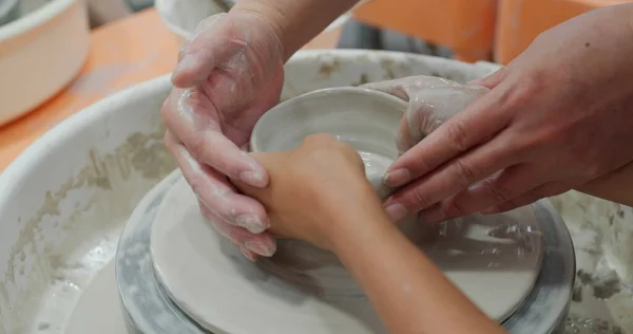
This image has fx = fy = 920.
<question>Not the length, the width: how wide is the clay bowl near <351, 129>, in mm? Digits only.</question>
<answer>135</answer>
